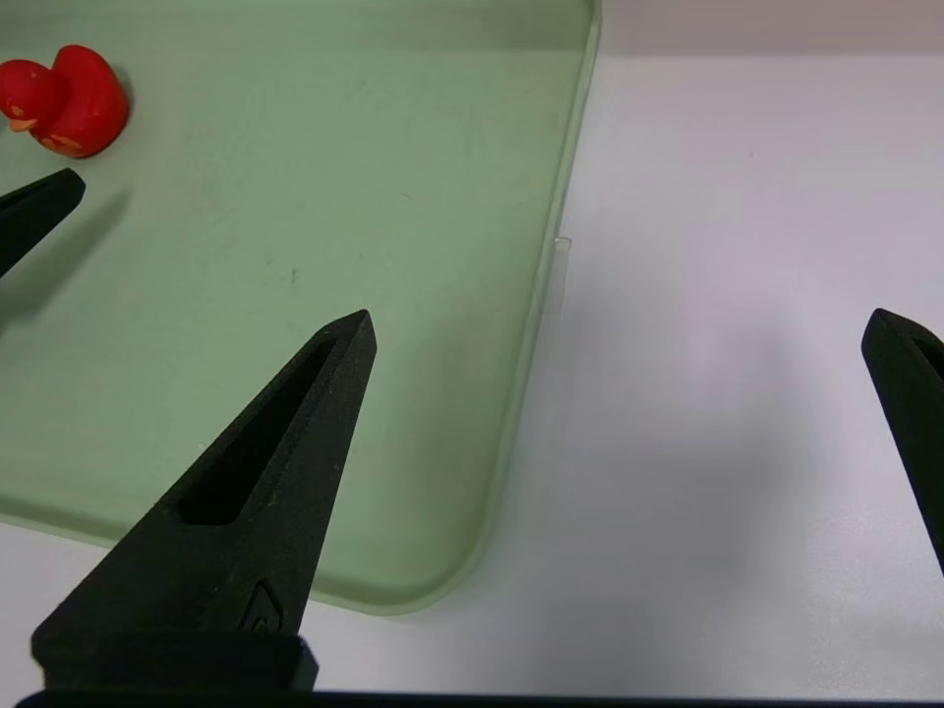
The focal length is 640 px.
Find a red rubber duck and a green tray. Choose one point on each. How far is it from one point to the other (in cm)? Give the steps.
Red rubber duck: at (65, 101), depth ≈ 28.4 cm
Green tray: at (326, 180), depth ≈ 27.1 cm
Gap in the image plane ≈ 12.9 cm
Depth gap = 28.4 - 27.1 = 1.3 cm
Straight-line distance = √(gap in the image plane² + depth gap²) = √(12.9² + 1.3²) = 13.0 cm
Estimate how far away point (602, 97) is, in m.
0.259
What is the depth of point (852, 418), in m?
0.201
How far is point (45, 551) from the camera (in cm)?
24.5
